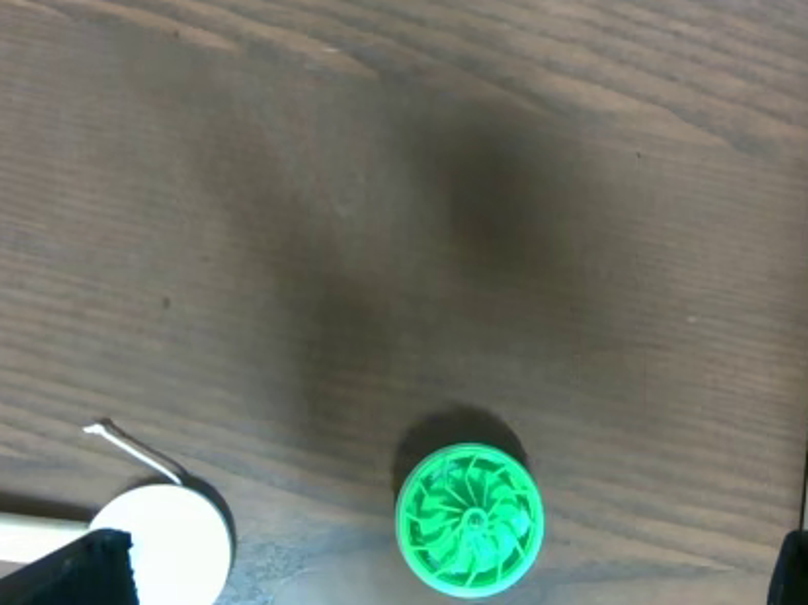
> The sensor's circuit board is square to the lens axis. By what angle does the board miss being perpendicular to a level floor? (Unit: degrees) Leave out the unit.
75
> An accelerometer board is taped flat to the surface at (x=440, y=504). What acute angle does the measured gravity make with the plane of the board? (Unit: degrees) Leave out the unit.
84
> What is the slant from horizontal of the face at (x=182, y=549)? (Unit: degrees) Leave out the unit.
1
